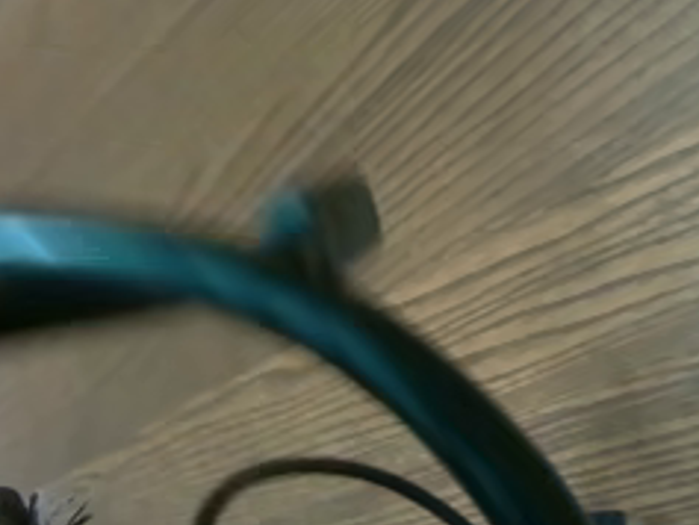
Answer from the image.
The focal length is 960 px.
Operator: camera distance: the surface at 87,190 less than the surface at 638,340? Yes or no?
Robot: no
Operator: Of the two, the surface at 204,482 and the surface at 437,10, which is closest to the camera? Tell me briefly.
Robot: Should be the surface at 437,10.
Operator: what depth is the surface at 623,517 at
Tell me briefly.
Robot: 320mm or so.
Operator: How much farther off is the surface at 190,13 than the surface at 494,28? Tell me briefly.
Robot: 181mm more distance.
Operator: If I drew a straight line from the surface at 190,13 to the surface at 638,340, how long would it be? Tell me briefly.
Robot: Close to 344mm.
